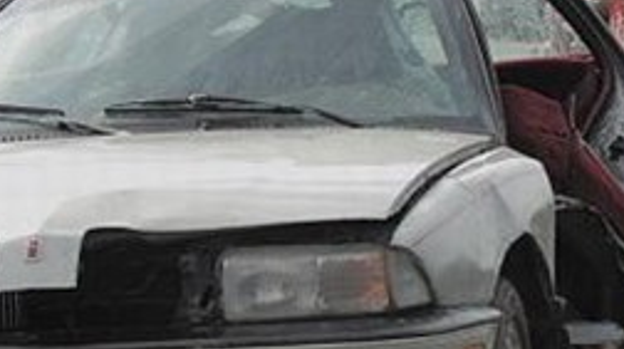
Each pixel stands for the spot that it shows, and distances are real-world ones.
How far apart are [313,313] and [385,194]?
342 mm

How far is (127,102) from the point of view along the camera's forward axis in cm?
778

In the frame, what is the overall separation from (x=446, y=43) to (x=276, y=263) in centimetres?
152

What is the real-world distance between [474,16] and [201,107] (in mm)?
798

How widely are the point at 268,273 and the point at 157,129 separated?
1.16 meters

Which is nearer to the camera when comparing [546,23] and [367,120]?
[367,120]

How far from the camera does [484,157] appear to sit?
741 centimetres

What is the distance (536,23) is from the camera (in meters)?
9.03

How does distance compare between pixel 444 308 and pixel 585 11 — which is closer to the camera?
pixel 444 308

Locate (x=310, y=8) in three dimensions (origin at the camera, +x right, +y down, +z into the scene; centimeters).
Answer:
(0, -42, 800)

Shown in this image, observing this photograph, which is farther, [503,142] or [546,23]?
[546,23]

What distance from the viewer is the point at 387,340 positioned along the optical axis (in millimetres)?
6473

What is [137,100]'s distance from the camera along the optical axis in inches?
307

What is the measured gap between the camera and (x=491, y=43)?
28.5 feet

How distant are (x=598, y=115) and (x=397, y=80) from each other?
4.83 feet

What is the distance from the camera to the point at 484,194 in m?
7.06

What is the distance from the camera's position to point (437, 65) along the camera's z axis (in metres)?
7.90

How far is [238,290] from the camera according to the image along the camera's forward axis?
21.4 feet

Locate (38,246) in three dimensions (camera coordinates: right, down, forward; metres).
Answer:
(-0.57, 0.15, 6.51)

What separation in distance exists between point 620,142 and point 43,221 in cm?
293

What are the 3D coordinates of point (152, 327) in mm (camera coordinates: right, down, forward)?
(-334, 321, 6564)
